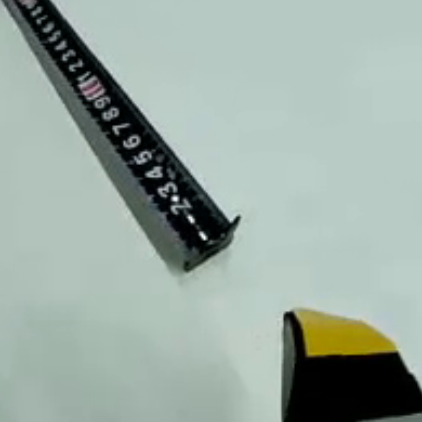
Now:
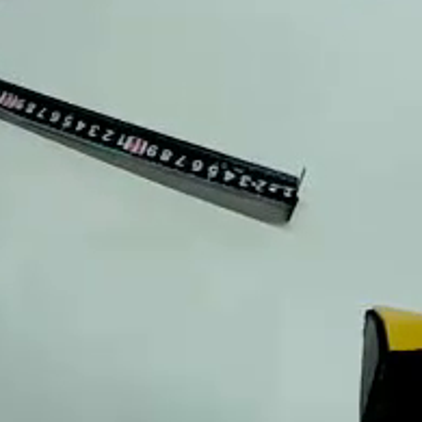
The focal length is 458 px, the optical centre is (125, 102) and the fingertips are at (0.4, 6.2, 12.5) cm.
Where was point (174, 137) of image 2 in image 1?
[132, 101]
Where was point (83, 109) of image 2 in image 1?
[73, 31]
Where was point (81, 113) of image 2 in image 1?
[68, 34]
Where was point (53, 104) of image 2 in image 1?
[53, 16]
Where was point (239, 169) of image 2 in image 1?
[171, 172]
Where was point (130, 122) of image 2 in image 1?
[104, 64]
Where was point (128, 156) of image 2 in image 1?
[76, 97]
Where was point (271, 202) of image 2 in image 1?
[175, 237]
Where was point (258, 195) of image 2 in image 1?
[166, 219]
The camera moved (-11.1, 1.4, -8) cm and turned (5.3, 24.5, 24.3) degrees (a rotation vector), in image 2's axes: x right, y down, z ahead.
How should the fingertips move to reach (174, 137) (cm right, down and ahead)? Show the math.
In image 1: (132, 101)
Lens distortion: small
Corrected for the turn = (132, 101) rotated by (-5.3, -24.5, -24.3) degrees = (-61, 186)
Parallax in x = -61 - 174 = -235 px
Pixels from centre = -61 - 125 = -186 px
Depth = (focal length · move right - pixels from centre · move ahead) / parallax = (458 · (-11.1) - (-186) · (-8)) / (-235) = (-5083.8 - 1488) / (-235) = -6571.8 / (-235) = 28.0 cm
Right of the camera = (x - centre x) · depth / focal length = (174 - 125) · 28.0 / 458 = 3.0 cm
Down from the camera = (y - centre y) · depth / focal length = (137 - 102) · 28.0 / 458 = 2.1 cm
From the fingertips = (right, down, depth) - fingertips = (3.0, 2.1, 28.0) - (0.4, 6.2, 12.5) = (2.6, -4.1, 15.5) cm
Between the fingers? no
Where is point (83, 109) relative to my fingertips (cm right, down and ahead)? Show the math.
In image 1: (73, 31)
Lens distortion: small
Corrected for the turn = (73, 31) rotated by (-5.3, -24.5, -24.3) degrees = (-163, 143)
Parallax in x = -163 - 83 = -246 px
Pixels from centre = -163 - 125 = -288 px
Depth = (focal length · move right - pixels from centre · move ahead) / parallax = (458 · (-11.1) - (-288) · (-8)) / (-246) = (-5083.8 - 2304) / (-246) = -7387.8 / (-246) = 30.0 cm
Right of the camera = (x - centre x) · depth / focal length = (83 - 125) · 30.0 / 458 = -2.8 cm
Down from the camera = (y - centre y) · depth / focal length = (109 - 102) · 30.0 / 458 = 0.5 cm
From the fingertips = (right, down, depth) - fingertips = (-2.8, 0.5, 30.0) - (0.4, 6.2, 12.5) = (-3.2, -5.7, 17.5) cm
Between the fingers? no
